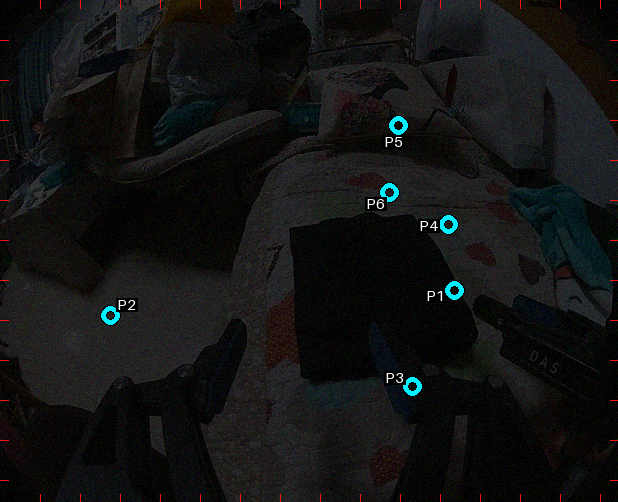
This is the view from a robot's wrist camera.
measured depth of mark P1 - 0.21 m.
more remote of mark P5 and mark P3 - Mark P5.
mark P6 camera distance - 0.42 m.
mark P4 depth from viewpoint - 0.37 m.
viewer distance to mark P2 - 0.62 m.
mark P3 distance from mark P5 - 0.54 m.
